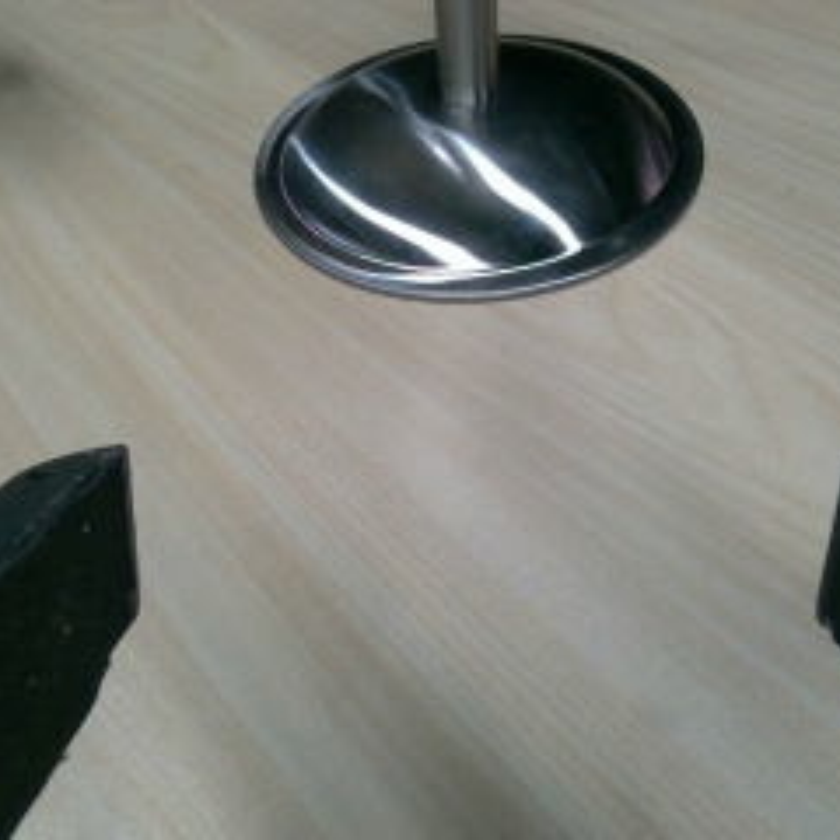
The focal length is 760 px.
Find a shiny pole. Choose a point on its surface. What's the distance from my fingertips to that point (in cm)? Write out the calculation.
Where the fingertips would meet: at (461, 464), depth ~ 11.2 cm
Shiny pole: at (456, 68), depth ~ 23.2 cm
Ahead = object depth - fingertip depth = 23.2 - 11.2 = 12.0 cm
Right of the fingertips ~ 0.8 cm
Down from the fingertips ~ -11.4 cm
Straight-line distance = sqrt(ahead**2 + right**2 + down**2) = sqrt(12.0**2 + 0.8**2 + (-11.4)**2) = 16.6 cm
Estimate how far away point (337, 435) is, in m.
0.19
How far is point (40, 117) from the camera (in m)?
0.30
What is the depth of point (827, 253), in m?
0.21
